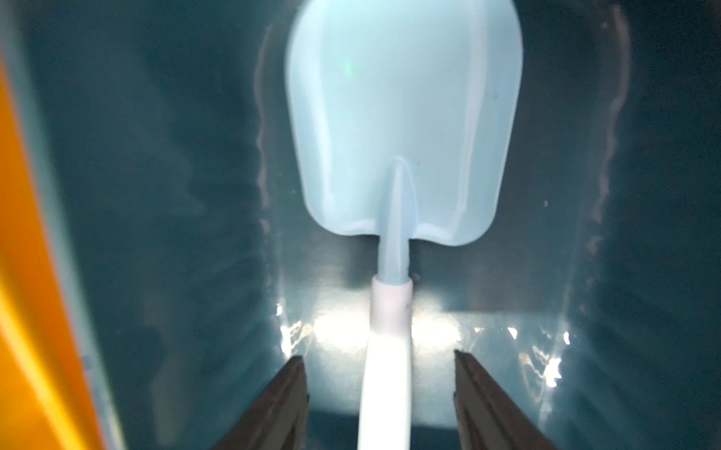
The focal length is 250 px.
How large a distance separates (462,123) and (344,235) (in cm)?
6.9

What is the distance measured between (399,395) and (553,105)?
130 mm

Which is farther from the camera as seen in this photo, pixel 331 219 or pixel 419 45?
pixel 331 219

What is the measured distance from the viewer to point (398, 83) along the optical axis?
0.10 metres

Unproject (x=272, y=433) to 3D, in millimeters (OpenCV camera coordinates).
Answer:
(-24, 50, 66)

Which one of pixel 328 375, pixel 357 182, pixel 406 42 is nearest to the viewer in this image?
pixel 406 42

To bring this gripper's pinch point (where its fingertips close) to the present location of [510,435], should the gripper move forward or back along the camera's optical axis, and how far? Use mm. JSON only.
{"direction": "back", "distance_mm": 36}

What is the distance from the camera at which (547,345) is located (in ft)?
0.41

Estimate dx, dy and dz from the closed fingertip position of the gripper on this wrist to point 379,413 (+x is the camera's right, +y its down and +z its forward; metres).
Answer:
(0.002, 0.025, 0.016)

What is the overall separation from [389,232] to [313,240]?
40 mm

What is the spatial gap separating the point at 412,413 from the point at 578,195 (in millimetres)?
131

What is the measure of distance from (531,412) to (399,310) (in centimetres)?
9.0

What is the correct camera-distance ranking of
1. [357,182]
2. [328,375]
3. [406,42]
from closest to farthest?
[406,42] → [357,182] → [328,375]

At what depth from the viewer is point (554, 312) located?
0.12 m

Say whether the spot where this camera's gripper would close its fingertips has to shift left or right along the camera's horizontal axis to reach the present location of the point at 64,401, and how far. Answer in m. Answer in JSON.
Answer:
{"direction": "left", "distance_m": 0.101}

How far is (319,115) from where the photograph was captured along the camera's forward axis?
0.10 metres

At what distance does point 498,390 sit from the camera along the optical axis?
0.07 meters

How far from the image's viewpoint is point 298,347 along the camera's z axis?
139mm

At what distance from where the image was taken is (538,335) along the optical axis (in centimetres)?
12.5

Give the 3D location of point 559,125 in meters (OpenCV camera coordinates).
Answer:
(0.080, -0.038, 0.103)

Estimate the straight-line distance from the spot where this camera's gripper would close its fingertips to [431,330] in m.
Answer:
0.05

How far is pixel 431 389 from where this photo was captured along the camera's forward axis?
0.445ft

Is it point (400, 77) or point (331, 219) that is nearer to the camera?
point (400, 77)

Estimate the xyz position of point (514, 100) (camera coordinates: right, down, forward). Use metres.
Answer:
(0.060, -0.047, 0.101)

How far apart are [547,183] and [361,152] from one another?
82mm

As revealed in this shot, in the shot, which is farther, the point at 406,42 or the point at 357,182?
the point at 357,182

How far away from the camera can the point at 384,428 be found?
0.360 ft
